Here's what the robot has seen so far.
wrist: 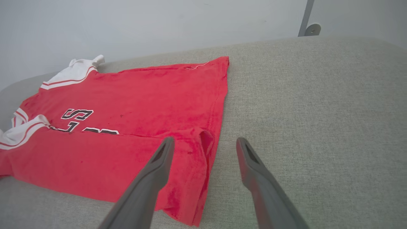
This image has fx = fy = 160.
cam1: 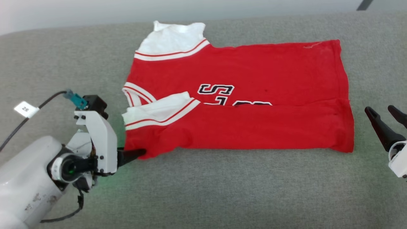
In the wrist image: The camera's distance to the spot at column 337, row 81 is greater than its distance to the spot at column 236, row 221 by 6.2 centimeters.
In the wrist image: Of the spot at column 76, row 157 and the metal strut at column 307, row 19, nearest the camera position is the spot at column 76, row 157.
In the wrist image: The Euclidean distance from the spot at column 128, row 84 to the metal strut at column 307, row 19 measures 49.5 centimeters.
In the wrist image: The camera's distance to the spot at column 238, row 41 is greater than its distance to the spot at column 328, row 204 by 32.8 centimeters.
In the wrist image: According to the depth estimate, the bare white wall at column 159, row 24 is 45.5 centimeters from the camera.
